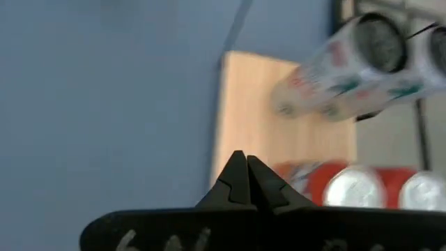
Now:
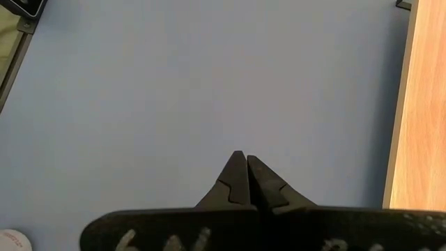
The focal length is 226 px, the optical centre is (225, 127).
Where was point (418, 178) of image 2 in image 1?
out of view
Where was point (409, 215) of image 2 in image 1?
on the gripper
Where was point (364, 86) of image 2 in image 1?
[193, 160]
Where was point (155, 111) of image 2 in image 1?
out of view
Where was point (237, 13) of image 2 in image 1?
[36, 97]
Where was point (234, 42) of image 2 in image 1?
[32, 133]
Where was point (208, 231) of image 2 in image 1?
on the gripper
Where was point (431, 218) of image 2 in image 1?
on the gripper
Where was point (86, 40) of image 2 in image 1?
out of view
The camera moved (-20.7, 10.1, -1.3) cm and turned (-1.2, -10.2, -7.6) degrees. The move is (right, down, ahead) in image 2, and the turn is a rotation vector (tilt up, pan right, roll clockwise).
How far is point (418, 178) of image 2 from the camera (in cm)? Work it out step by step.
Same point in image 1: out of view, so can't triangulate
Depth ≈ 27.8 cm
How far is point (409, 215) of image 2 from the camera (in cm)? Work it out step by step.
Same point in image 1: it moves with the camera, so can't triangulate
Depth ≈ 3.7 cm
